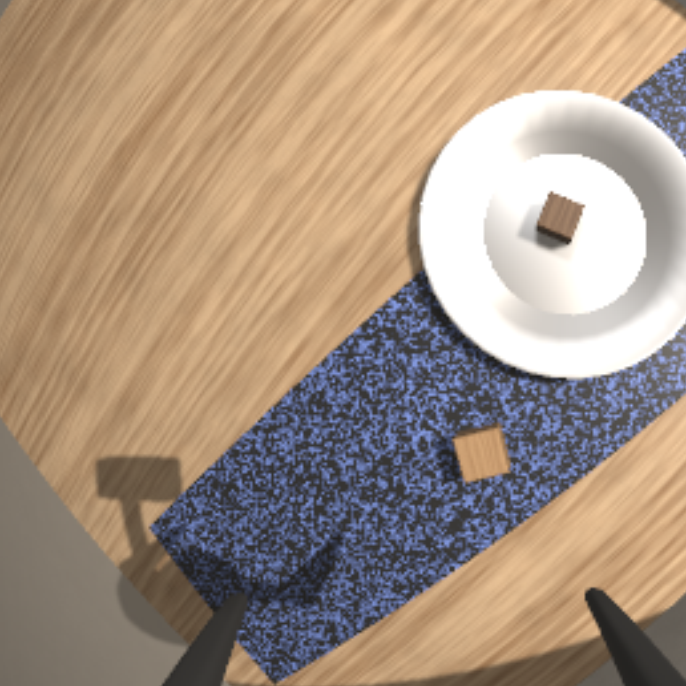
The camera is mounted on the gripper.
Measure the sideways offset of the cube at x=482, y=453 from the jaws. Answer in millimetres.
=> For the cube at x=482, y=453: 61 mm right.
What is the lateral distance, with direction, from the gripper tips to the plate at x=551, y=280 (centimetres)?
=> Close to 11.5 cm right.
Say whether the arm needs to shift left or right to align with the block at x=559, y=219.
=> My answer: right.
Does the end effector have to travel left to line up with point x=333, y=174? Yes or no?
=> Yes
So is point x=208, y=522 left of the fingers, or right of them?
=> Left, as far as I can tell.
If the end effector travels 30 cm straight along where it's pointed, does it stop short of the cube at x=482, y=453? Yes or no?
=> No
